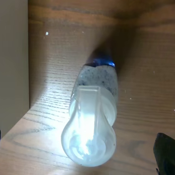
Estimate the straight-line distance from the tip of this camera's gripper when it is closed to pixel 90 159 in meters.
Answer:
0.01

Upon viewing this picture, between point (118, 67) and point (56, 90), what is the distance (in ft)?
0.35

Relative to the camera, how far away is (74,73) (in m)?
0.26

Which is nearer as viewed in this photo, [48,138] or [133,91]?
[133,91]

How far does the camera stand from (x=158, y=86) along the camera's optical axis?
0.25 m

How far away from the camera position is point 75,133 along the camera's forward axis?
3.72 inches

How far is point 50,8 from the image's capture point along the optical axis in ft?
0.74

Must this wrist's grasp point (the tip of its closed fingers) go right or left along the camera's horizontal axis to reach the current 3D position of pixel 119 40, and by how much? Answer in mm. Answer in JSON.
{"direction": "right", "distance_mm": 54}

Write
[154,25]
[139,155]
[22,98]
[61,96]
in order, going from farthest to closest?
[139,155] → [61,96] → [22,98] → [154,25]

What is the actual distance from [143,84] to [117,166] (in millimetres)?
166

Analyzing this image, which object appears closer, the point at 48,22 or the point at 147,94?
the point at 48,22

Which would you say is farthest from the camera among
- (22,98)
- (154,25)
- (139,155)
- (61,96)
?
(139,155)

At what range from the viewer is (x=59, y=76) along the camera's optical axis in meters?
0.26

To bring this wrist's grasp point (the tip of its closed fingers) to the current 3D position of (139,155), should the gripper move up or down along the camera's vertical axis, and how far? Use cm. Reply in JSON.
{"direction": "down", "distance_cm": 8.9}

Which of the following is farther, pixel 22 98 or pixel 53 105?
pixel 53 105

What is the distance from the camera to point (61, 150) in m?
0.31

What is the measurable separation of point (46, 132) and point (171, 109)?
0.22m

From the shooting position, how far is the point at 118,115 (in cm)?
27.2

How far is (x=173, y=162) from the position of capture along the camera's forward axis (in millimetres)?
80

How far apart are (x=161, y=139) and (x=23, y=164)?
0.33 meters

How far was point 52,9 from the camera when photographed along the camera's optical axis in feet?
0.74

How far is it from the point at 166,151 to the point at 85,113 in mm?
47

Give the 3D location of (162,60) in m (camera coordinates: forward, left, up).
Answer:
(0.237, -0.108, 0.039)

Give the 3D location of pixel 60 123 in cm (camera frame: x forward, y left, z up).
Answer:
(28.8, 5.0, -6.7)

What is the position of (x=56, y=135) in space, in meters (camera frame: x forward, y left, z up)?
(0.297, 0.059, -0.092)

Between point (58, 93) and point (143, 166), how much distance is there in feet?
0.69

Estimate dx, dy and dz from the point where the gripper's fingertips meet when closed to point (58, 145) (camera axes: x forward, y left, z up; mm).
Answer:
(209, 50, -78)
